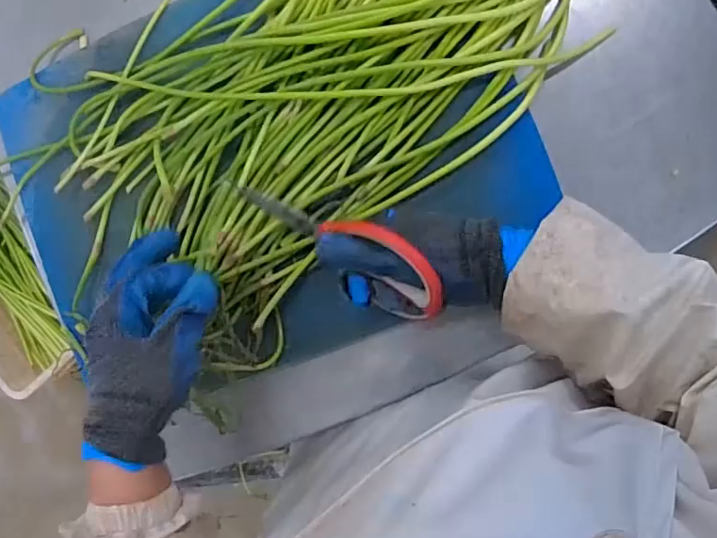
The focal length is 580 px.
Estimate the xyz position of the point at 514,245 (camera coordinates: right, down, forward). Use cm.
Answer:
(9.9, -1.3, 35.6)

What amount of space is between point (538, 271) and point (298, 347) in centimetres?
24.1

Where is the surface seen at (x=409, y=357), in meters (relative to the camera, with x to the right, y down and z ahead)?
(0.048, 0.079, 0.524)

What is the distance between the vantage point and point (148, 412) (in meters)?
0.33

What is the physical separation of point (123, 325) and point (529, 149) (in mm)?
359

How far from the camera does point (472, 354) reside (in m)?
0.52

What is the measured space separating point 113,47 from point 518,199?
0.39m

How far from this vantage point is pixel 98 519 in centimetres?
31.7

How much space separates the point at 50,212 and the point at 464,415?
15.86 inches

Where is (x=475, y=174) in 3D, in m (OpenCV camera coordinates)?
(0.102, -0.077, 0.483)

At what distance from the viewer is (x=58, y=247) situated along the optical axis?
48.4 centimetres

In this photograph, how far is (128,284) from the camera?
1.162 ft

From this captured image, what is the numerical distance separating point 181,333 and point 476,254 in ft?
0.63

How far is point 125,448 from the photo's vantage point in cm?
31.9

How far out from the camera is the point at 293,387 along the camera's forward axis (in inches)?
20.56

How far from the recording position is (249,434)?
53.2 centimetres

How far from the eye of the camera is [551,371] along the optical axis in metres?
0.39
